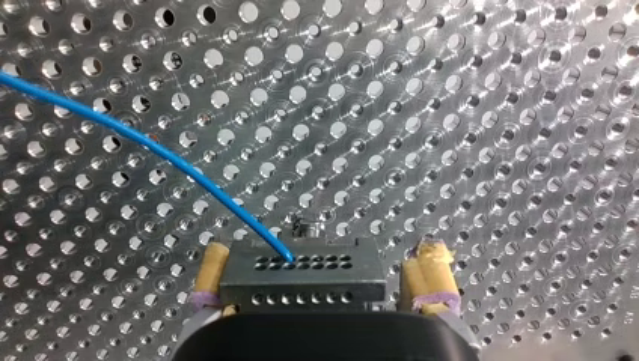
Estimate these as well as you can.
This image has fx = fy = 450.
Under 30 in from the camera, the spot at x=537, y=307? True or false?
true
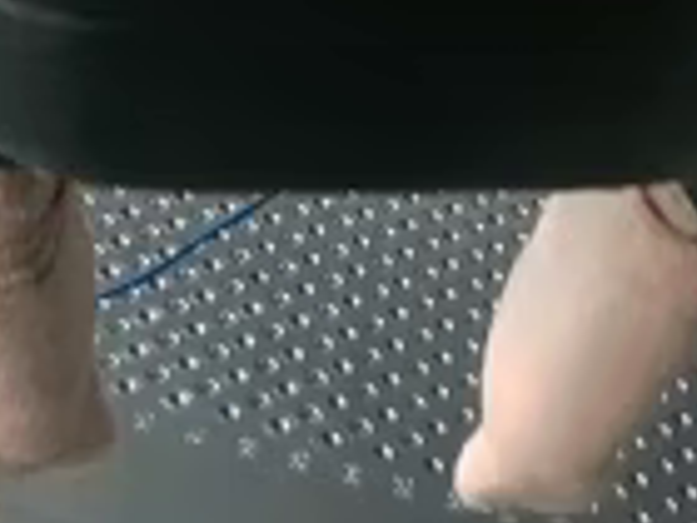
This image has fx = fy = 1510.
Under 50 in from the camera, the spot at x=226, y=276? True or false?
true
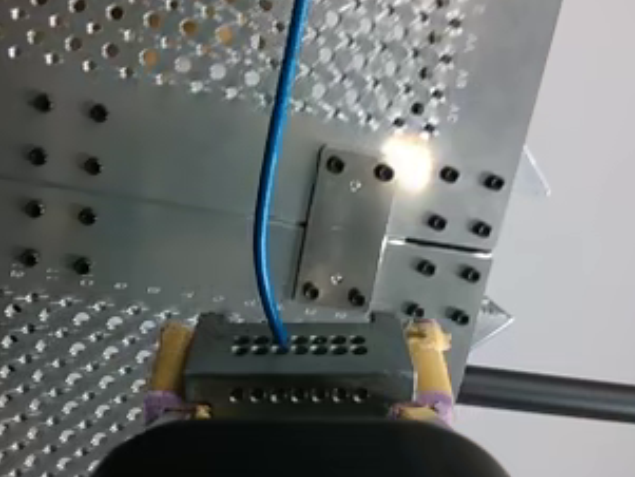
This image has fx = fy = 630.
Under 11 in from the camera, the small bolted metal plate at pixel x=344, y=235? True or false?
false
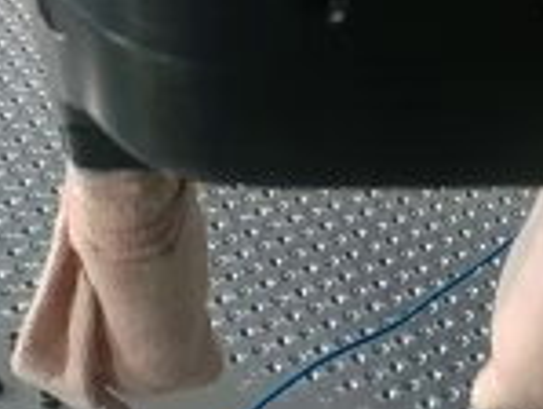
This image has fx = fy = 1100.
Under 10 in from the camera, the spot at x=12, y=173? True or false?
false
